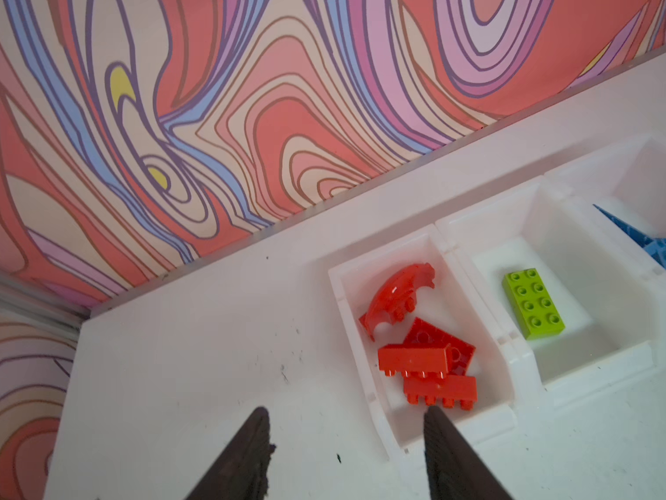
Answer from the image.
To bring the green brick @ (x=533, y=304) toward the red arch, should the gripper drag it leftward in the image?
yes
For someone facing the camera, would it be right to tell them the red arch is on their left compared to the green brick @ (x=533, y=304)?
no
